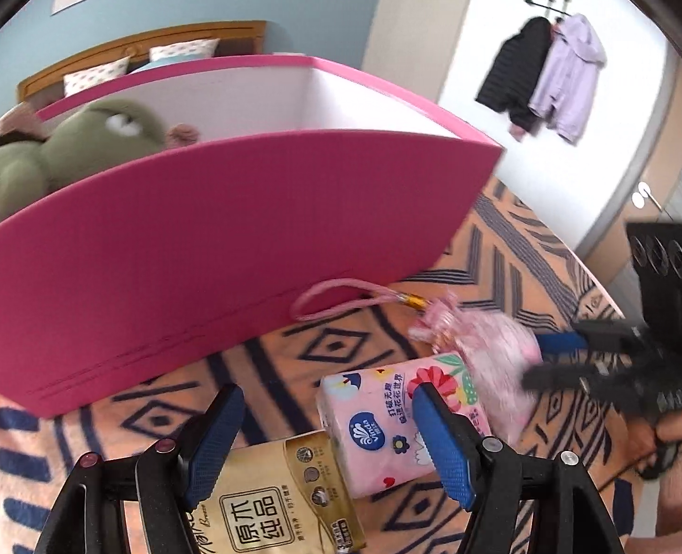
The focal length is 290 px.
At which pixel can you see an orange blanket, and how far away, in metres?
(506,254), 0.258 metres

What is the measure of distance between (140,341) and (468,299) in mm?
205

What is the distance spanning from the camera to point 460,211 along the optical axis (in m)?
0.170

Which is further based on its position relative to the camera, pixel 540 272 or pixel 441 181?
pixel 540 272

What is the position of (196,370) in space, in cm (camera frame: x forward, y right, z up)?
(12.5, -7.1, -4.5)

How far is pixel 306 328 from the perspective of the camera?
0.512ft

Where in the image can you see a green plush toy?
(59, 155)

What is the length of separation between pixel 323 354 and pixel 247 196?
95 millimetres

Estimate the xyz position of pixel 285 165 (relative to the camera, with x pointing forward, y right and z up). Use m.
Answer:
(0.080, -0.016, 0.033)

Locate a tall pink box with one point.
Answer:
[196,244]

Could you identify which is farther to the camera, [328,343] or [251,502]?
[328,343]

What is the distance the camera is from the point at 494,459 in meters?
0.061

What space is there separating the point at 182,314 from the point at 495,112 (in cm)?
170.9

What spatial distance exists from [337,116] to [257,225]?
220 mm

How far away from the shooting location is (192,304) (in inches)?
3.90

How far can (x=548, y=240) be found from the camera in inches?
12.41

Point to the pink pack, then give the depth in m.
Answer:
(375, 428), 0.099 m

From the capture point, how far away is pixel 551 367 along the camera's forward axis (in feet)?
0.383

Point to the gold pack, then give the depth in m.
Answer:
(276, 503), 0.075 m

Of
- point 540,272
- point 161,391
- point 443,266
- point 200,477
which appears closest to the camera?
point 200,477

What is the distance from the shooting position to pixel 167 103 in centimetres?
20.6

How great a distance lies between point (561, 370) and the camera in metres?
0.113
